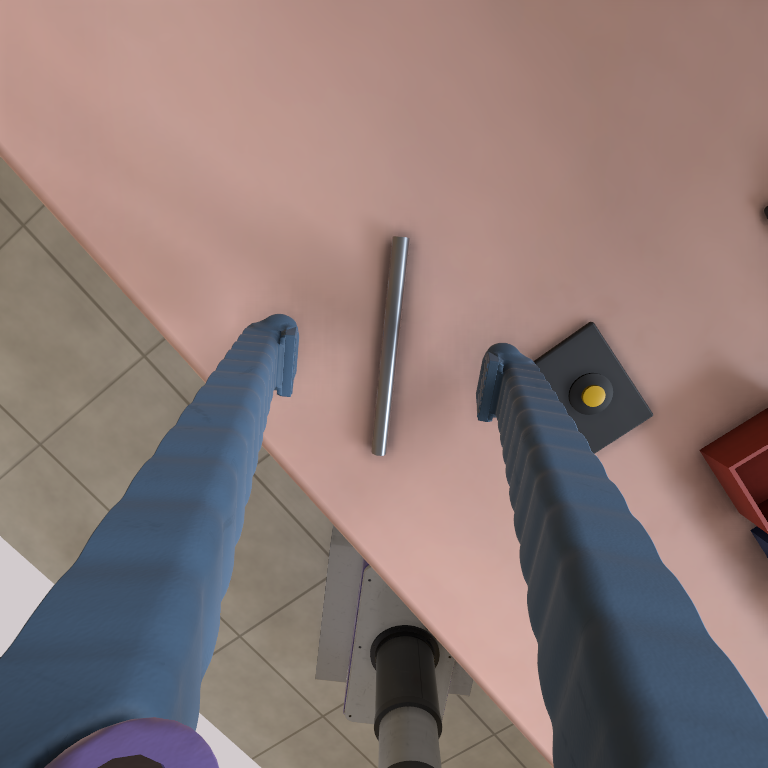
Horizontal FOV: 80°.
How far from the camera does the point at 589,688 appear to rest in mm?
71

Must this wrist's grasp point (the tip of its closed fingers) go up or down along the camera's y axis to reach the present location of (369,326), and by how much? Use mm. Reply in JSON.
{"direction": "up", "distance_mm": 30}

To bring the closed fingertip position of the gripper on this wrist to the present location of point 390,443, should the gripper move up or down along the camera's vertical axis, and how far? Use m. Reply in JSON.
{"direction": "down", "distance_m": 0.059}

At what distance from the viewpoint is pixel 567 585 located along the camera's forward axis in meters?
0.09

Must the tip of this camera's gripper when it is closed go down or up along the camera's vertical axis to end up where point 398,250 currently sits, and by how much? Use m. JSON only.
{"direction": "up", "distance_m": 0.078}

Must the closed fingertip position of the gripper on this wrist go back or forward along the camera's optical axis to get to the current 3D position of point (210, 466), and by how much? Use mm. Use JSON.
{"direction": "back", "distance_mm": 194}

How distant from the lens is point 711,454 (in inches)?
13.65

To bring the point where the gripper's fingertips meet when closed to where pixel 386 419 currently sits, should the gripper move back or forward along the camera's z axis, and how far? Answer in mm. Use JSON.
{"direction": "forward", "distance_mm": 39}

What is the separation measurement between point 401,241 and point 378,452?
0.507 ft

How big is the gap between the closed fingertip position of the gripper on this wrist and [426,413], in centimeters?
6.7

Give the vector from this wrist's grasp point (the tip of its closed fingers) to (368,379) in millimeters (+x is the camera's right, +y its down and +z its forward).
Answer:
(-15, 9, 42)

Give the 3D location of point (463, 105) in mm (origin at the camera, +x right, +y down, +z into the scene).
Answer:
(51, -180, 295)

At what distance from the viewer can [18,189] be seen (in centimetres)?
119.6

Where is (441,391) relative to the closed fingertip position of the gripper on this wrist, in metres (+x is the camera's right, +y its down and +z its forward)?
(0.040, 0.018, 0.044)

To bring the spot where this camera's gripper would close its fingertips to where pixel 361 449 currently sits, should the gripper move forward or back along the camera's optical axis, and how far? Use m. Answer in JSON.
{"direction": "forward", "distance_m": 0.057}

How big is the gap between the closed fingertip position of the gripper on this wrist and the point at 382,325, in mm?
43

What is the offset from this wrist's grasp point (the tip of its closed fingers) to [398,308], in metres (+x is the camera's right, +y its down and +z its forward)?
(0.007, -0.041, 0.017)

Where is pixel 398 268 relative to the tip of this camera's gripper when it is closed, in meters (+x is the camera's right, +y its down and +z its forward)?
(0.007, -0.067, 0.009)

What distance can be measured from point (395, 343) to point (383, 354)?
1.2 cm
